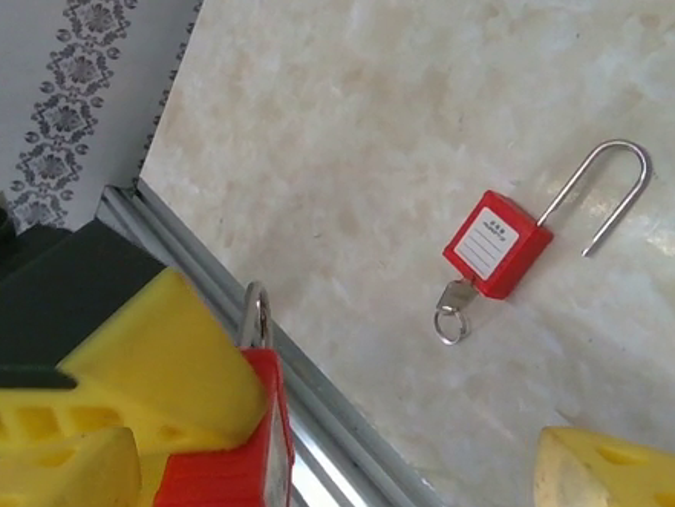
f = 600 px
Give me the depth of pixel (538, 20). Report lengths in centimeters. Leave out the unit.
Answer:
33.5
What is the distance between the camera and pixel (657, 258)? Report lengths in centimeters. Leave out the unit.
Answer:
27.6
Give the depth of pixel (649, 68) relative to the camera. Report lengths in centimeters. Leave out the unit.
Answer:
28.8
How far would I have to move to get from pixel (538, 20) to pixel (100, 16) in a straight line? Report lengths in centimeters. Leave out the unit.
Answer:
50.0
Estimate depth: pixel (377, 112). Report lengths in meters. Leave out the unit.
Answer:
0.416
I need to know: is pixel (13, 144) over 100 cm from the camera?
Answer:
No
